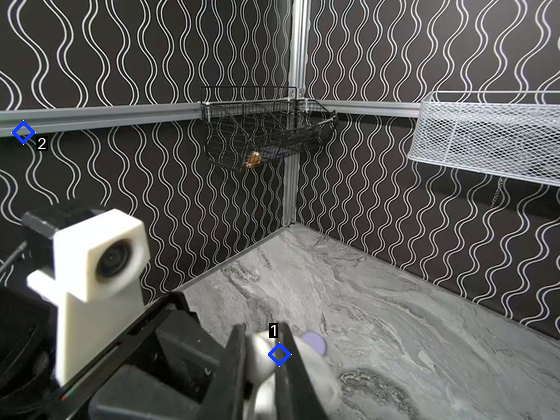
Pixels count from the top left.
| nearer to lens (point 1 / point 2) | Point 1. |
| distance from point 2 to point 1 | 453 mm. |
